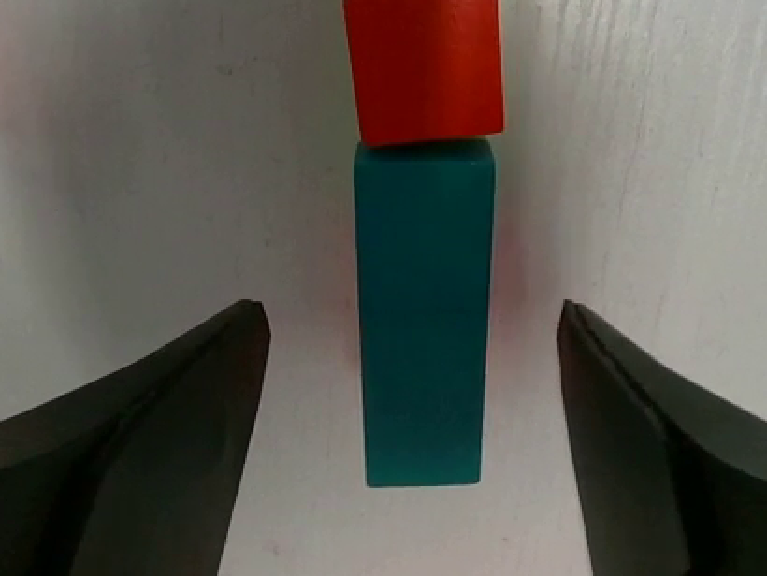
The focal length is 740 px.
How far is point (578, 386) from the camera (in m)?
0.129
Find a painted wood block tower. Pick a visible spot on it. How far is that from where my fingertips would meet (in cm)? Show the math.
Where the fingertips would meet: at (410, 317), depth ≈ 14.9 cm
Painted wood block tower: at (425, 57), depth ≈ 12.1 cm
Forward = object depth - fingertip depth = 12.1 - 14.9 = -2.8 cm
Right of the fingertips ≈ 0.4 cm
Down from the fingertips ≈ -4.6 cm
Total distance = √(forward² + right² + down²) = √((-2.8)² + 0.4² + (-4.6)²) = 5.4 cm
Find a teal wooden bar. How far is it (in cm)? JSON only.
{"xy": [425, 403], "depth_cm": 15.0}
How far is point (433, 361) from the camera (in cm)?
14.6
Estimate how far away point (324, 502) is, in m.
0.210
